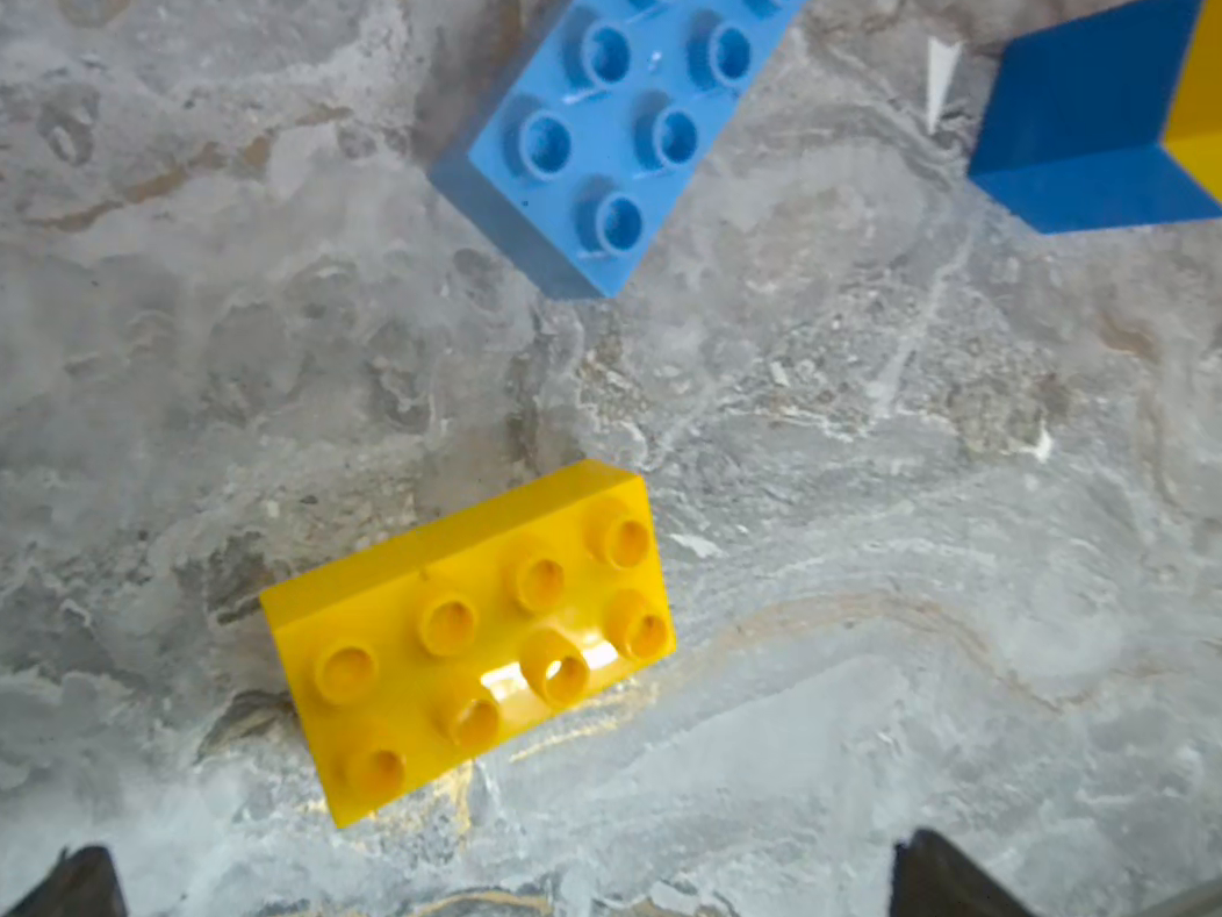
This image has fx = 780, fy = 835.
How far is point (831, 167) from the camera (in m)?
0.163
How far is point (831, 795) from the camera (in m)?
0.185
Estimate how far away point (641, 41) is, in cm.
11.9
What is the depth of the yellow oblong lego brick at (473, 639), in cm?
12.0
